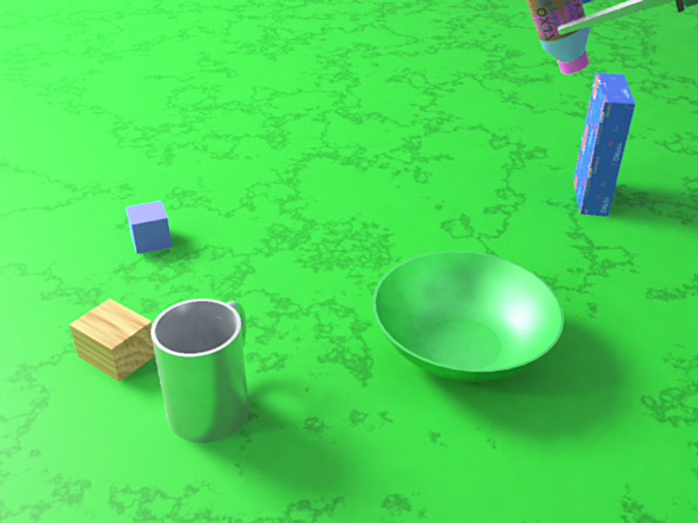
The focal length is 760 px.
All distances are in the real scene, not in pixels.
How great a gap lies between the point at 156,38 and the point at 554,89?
0.79m

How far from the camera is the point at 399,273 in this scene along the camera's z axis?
0.83m

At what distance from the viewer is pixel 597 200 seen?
100.0 cm

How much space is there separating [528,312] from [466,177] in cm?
33.4

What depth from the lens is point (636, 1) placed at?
722 mm

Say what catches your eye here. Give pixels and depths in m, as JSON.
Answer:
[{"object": "bottle", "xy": [557, 42], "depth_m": 0.776}, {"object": "block", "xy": [113, 339], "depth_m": 0.743}, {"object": "bowl", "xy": [467, 314], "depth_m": 0.837}]

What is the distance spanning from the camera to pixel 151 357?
785mm

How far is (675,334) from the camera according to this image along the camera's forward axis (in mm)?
820

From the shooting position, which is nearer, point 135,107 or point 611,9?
point 611,9

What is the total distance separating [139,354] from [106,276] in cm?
16.6

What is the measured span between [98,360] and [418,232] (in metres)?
0.42

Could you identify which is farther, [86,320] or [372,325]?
[372,325]

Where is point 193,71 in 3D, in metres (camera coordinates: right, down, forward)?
(-0.284, -0.349, 1.405)

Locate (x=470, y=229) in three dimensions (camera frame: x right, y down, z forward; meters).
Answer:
(0.156, -0.041, 0.984)

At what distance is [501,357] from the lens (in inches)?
30.82

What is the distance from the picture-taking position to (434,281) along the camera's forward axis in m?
0.85

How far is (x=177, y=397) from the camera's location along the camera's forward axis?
66.7 centimetres
